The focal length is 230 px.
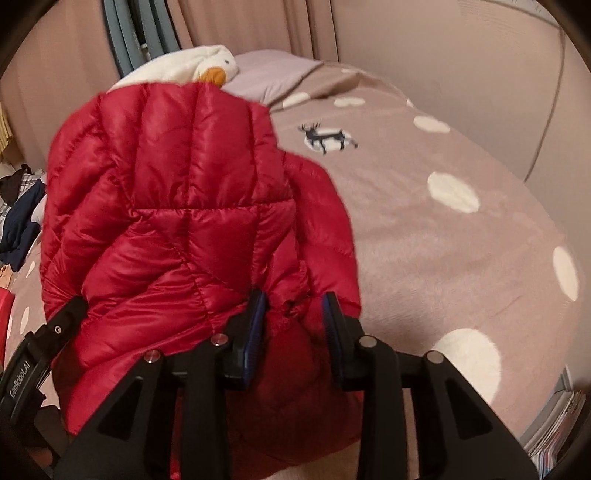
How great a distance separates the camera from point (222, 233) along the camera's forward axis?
4.02 inches

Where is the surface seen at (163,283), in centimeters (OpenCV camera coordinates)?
(-6.5, 2.1, 9.7)

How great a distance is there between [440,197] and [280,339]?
0.696 feet

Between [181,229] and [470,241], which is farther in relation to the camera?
[470,241]

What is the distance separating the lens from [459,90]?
1.645ft

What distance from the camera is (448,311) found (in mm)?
134

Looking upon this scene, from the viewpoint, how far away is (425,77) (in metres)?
0.613

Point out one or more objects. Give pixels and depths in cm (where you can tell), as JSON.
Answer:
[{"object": "wall", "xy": [480, 74]}, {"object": "bedspread", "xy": [443, 251], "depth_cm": 16.5}]

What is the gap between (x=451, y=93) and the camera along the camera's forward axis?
0.544 meters

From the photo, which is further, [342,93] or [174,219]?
[342,93]

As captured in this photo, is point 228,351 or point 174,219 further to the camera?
point 174,219

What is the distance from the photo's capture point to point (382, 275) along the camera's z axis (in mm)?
164

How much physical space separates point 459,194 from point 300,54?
1335 mm

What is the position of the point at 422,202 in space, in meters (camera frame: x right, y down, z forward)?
(0.127, -0.039, 0.203)

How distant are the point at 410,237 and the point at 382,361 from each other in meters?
0.143

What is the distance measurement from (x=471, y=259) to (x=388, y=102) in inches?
15.16

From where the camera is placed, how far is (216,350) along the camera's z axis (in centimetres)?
6.9

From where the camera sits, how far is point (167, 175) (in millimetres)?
91
